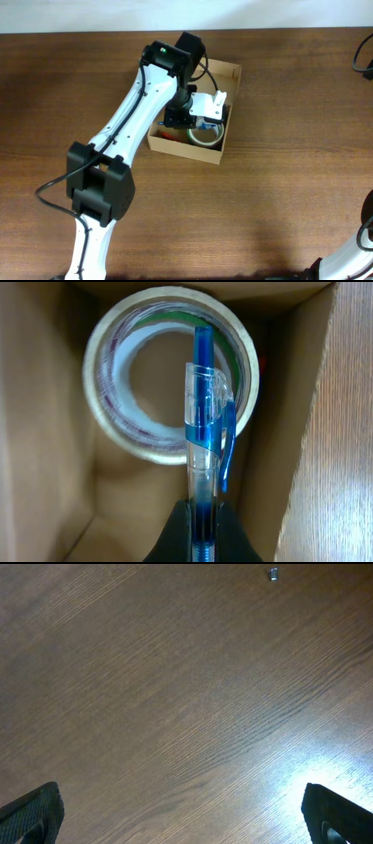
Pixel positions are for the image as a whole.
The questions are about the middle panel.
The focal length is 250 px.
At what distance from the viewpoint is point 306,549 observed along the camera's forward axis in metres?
0.239

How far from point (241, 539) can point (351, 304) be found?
0.203m

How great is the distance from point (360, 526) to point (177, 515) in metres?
0.238

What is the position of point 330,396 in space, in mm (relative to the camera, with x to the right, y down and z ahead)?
(119, -22, 200)

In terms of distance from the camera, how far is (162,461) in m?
0.143

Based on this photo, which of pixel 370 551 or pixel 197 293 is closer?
pixel 197 293

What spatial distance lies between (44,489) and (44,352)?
8.6 centimetres

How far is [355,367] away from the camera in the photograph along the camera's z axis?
19.3cm

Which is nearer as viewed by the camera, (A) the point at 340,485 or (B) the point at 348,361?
(B) the point at 348,361

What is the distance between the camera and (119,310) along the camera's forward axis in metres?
0.125

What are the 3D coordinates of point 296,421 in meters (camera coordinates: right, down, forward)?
(0.054, 0.000, 0.120)

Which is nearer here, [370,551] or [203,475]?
[203,475]

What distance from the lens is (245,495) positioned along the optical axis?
207 millimetres

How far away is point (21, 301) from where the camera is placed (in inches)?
4.77

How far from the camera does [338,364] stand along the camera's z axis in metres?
0.194

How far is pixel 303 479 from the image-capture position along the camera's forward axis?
0.722ft

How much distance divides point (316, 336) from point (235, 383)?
0.171 ft
